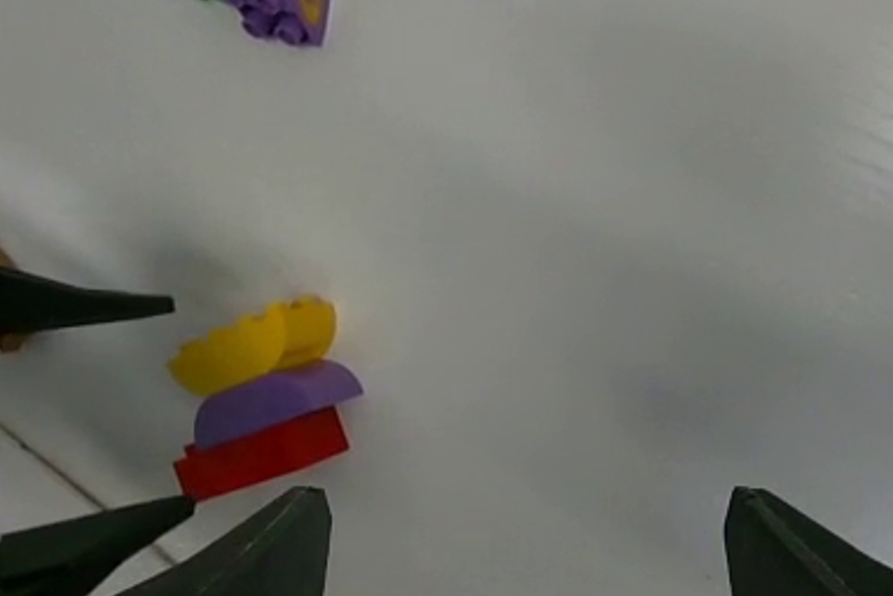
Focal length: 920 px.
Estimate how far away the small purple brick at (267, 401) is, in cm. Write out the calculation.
Real size ≈ 6.4 cm
Edge pixels: (196, 426), (350, 373)
Apparent size = √((350 − 196)² + (426 − 373)²) = 163 px
Distance = focal length × real size / apparent size = 920 × 6.4 / 163 = 36.1 cm
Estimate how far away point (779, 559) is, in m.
0.119
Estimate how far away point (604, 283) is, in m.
0.313
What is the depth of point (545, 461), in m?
0.334
